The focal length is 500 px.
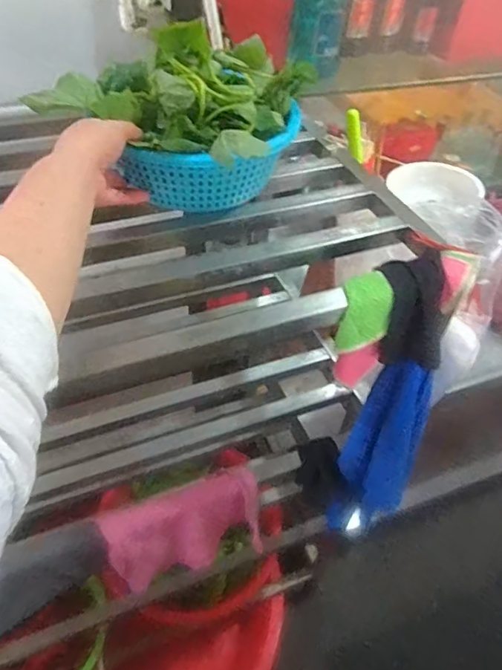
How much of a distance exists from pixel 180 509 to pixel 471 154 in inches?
61.07

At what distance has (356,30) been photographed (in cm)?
129.3

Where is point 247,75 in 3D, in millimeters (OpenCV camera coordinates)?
(-4, -298, 571)

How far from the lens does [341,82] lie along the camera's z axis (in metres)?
1.386

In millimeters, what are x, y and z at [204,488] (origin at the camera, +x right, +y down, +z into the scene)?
(-64, 213, 690)

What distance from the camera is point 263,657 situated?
1.206m

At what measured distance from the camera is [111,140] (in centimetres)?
44.7

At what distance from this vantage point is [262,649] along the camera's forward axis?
47.84 inches

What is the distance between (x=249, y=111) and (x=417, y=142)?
37.35 inches

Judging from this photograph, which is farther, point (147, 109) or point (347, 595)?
point (347, 595)

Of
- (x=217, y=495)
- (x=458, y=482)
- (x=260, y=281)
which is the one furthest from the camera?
(x=458, y=482)

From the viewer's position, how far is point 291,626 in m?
1.355

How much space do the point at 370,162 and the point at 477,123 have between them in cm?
77.7

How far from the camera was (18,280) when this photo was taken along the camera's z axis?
316 mm

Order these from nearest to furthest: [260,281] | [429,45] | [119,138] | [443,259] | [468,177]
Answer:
1. [119,138]
2. [443,259]
3. [260,281]
4. [468,177]
5. [429,45]

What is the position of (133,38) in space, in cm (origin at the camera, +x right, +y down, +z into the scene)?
(-17.1, -43.1, 72.2)

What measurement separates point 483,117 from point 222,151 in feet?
4.864

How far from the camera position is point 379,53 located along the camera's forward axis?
1.344m

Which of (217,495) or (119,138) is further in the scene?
(217,495)

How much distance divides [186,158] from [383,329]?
26.7cm

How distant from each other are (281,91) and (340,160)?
16.1 centimetres

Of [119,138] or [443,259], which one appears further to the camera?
[443,259]

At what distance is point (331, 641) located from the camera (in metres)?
1.317
